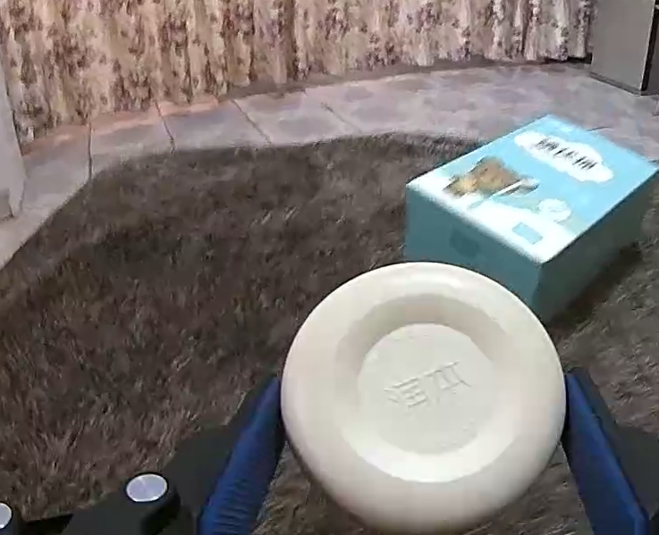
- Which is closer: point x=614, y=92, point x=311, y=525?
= point x=311, y=525
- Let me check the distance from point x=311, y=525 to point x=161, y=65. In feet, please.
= 7.1
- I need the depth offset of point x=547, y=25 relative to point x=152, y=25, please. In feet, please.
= 1.9
